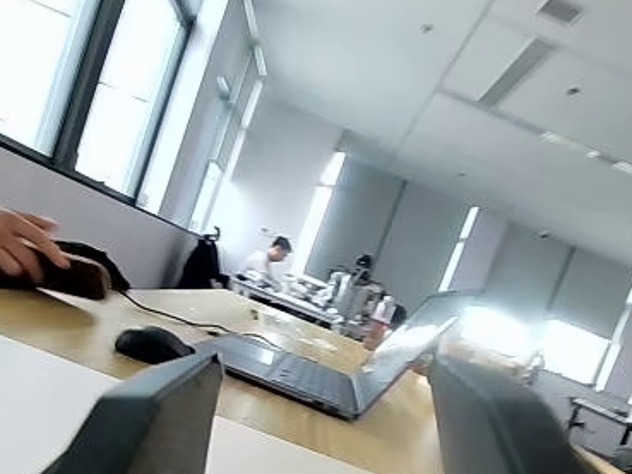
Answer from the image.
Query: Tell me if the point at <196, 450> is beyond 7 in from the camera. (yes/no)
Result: no
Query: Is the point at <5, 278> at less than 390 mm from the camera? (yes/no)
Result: no
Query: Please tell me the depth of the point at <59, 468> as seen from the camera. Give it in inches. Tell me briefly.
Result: The point at <59, 468> has a depth from the camera of 2.3 in.
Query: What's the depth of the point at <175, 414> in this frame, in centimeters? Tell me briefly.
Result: The point at <175, 414> has a depth from the camera of 7.3 cm.
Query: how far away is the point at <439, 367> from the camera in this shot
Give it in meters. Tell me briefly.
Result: The depth of the point at <439, 367> is 0.089 m.
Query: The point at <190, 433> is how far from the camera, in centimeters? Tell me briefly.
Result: The z-distance from the camera to the point at <190, 433> is 7.9 cm.
